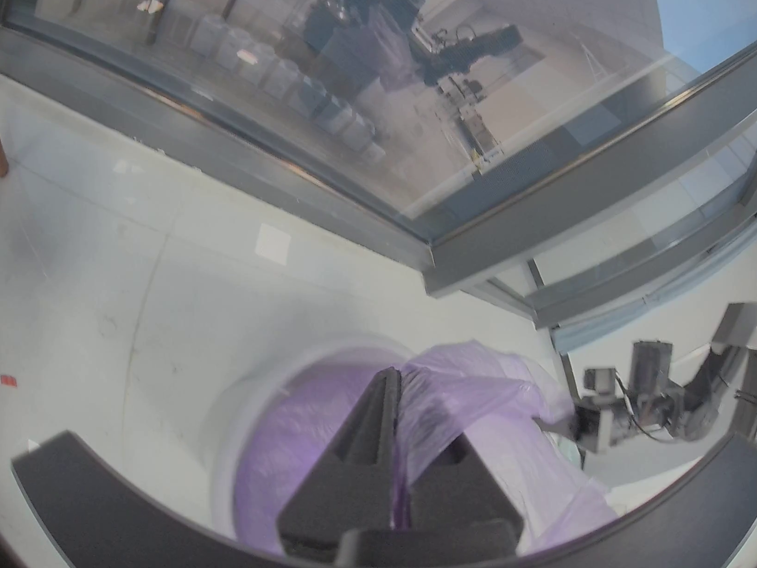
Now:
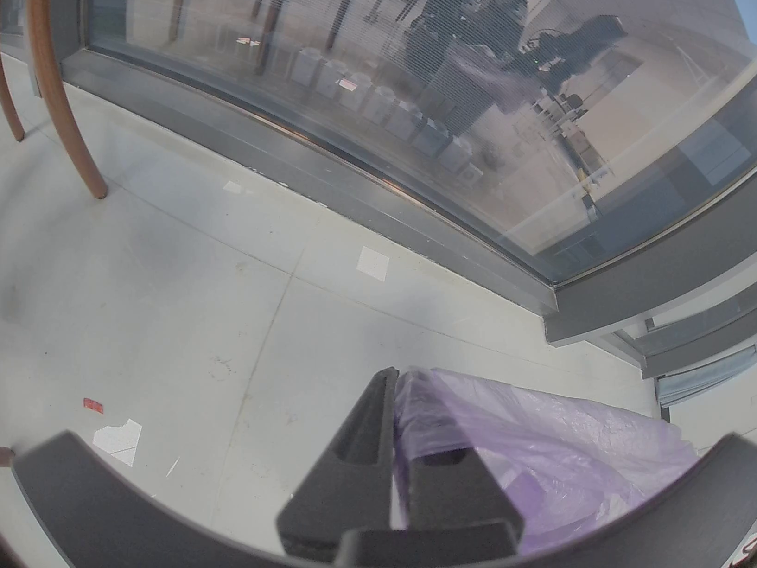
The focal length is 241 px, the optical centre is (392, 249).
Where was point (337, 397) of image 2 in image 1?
[219, 346]
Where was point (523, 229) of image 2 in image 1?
[395, 192]
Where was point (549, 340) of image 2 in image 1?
[428, 292]
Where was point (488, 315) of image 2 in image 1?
[368, 272]
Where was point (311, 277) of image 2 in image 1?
[189, 238]
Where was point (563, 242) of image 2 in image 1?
[434, 204]
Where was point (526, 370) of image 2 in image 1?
[410, 320]
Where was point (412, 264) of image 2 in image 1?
[289, 225]
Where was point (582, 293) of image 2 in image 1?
[457, 250]
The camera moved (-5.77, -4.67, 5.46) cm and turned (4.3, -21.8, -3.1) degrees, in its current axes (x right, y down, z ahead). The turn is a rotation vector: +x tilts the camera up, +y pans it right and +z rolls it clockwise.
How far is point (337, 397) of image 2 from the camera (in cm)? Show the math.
Same point in image 1: (219, 346)
Lens distortion: too large to triangulate
Depth ~ 28.6 cm
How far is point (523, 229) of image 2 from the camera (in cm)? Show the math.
Same point in image 1: (395, 192)
Lens distortion: too large to triangulate
Depth ~ 49.6 cm
